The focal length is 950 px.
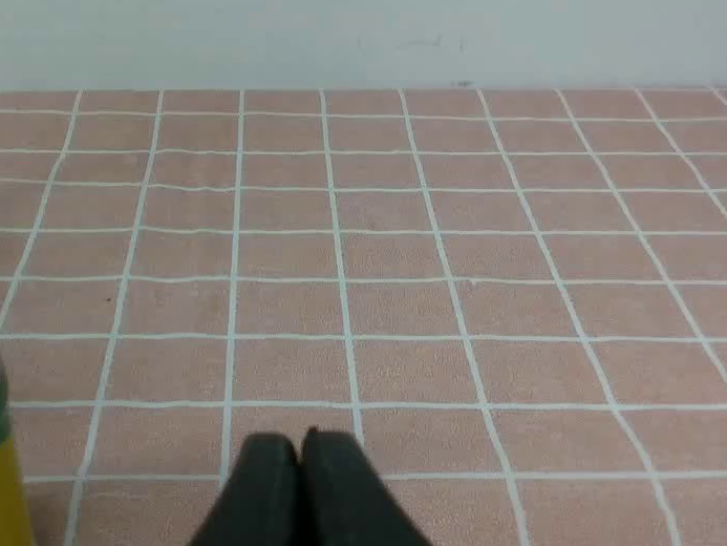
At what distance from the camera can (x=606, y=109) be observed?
1.951ft

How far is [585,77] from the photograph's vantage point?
0.611m

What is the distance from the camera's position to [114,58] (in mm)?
565

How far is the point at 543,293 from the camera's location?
435 millimetres

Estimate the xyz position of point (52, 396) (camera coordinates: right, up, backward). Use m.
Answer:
(-0.118, -0.047, -0.354)

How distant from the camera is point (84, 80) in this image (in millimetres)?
572

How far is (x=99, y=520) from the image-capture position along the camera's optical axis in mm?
309

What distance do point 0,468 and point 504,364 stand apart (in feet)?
0.705

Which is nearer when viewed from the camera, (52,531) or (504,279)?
(52,531)

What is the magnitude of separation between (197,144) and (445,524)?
0.281 meters

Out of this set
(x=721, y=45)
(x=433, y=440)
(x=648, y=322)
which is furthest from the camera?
(x=721, y=45)

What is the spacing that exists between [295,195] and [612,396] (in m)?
0.188

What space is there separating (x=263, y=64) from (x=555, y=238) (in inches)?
8.56

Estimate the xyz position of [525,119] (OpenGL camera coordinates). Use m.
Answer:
(0.095, 0.091, -0.576)

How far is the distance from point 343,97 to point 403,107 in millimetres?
38

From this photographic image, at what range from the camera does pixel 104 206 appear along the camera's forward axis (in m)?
0.465

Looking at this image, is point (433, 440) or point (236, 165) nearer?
point (433, 440)

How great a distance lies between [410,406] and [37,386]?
14.4 centimetres

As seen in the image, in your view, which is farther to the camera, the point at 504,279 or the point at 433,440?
the point at 504,279

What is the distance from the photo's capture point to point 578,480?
34.5 centimetres

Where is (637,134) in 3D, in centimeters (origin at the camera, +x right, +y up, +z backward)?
(15.7, 8.0, -57.0)

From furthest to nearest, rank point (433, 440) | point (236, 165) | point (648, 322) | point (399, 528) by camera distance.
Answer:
point (236, 165)
point (648, 322)
point (433, 440)
point (399, 528)

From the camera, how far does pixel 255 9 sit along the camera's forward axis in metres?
0.557
